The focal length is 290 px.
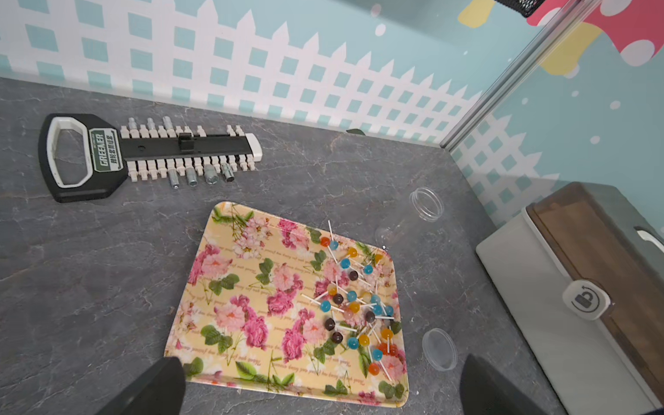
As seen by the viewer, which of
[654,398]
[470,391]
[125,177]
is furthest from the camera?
[654,398]

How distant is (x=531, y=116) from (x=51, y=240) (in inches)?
36.54

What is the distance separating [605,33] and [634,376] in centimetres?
60.0

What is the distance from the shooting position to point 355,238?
50.2cm

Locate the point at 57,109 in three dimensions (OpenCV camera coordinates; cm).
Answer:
(-38.1, -12.7, 38.3)

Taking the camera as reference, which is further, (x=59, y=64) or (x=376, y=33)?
(x=376, y=33)

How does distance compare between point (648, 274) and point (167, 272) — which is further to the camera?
point (648, 274)

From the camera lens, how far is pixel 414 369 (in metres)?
0.413

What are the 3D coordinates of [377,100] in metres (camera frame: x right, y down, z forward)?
(0.106, -0.234, 0.690)

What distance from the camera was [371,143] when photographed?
69.8 centimetres

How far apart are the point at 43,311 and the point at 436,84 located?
0.782m

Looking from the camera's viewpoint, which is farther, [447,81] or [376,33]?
[447,81]

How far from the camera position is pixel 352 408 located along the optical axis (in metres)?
0.345

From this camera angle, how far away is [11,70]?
0.406 m

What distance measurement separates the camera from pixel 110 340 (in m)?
0.276

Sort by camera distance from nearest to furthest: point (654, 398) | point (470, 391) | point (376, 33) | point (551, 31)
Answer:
point (470, 391)
point (654, 398)
point (376, 33)
point (551, 31)

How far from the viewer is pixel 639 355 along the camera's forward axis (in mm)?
419

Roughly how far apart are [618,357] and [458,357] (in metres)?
0.218

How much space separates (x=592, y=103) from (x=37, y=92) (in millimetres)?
985

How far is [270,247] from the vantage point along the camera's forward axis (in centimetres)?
41.1

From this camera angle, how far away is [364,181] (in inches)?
23.71

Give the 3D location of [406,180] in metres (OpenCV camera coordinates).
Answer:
(0.168, -0.057, 0.672)

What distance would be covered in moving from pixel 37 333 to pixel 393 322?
0.404m
